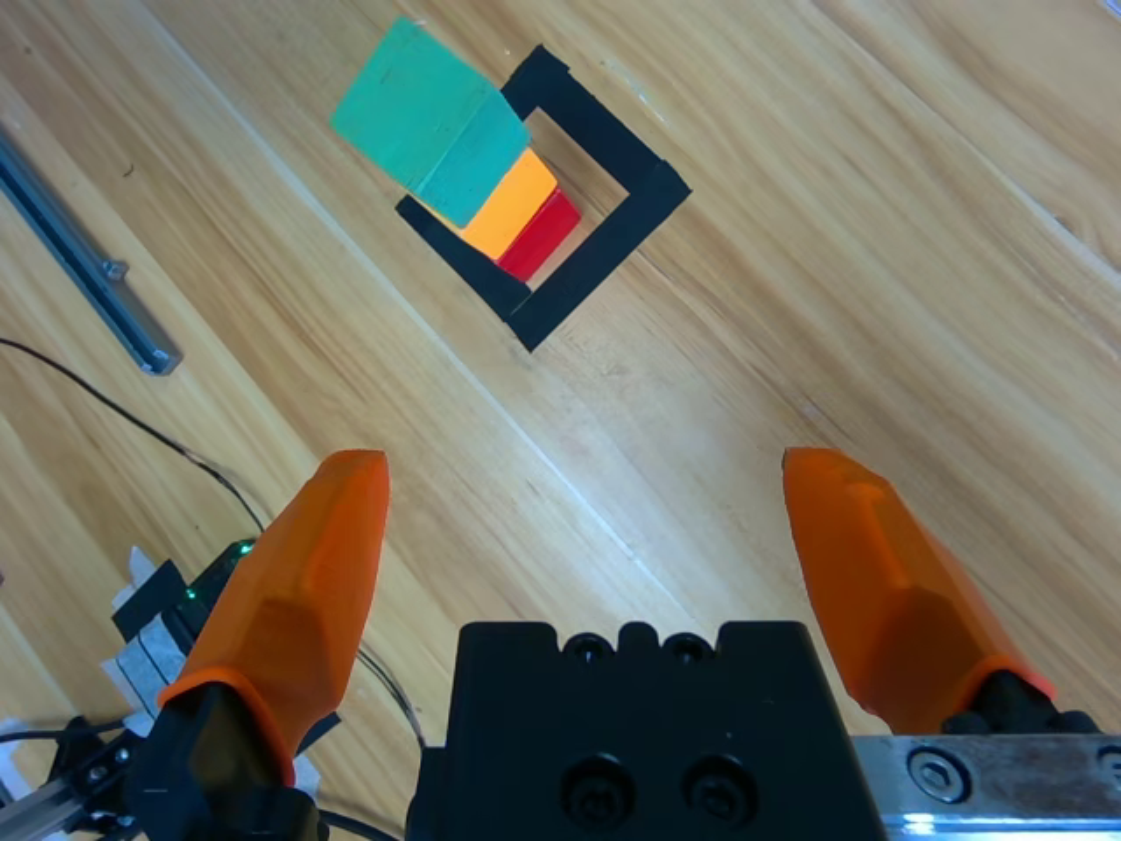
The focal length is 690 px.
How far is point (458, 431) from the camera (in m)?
0.334
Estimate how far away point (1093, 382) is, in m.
0.265
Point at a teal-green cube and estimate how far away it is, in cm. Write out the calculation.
Location: (417, 113)
Edges: (390, 174), (473, 70)
Size in pixels = √((473 - 390)² + (174 - 70)²) = 133 px
Physical size ≈ 3.9 cm
Distance = focal length × physical size / size in pixels = 690 × 3.9 / 133 = 20.2 cm
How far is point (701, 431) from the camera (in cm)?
30.4
